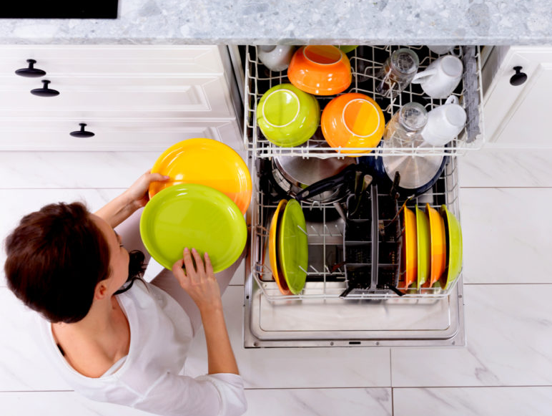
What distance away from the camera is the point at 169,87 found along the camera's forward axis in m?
1.17

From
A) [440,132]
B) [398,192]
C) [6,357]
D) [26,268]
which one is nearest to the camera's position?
[26,268]

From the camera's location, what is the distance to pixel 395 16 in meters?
0.88

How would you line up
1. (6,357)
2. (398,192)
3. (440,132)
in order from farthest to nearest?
1. (6,357)
2. (398,192)
3. (440,132)

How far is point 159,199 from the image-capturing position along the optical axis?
42.7 inches

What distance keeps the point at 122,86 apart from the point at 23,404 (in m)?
1.21

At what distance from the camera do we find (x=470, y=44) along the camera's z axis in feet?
2.89

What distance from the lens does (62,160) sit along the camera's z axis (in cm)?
175

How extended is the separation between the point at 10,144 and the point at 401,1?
141cm

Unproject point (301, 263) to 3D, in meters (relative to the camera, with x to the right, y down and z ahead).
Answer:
(0.07, 0.14, 1.17)

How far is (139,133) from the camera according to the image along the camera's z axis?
58.8 inches

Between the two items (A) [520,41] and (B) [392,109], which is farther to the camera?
(B) [392,109]

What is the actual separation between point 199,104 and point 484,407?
1413 millimetres

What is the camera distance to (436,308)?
4.05 ft

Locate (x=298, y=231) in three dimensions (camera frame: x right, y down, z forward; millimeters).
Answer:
(57, 60, 1149)

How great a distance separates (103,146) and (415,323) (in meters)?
1.21

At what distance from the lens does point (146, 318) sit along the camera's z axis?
105 cm

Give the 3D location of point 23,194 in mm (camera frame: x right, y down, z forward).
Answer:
(-969, -52, 1726)

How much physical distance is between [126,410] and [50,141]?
38.7 inches

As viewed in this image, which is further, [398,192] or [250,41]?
[398,192]

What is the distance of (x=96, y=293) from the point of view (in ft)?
2.89

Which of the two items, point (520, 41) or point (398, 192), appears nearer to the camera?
point (520, 41)

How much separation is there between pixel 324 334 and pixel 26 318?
1109mm
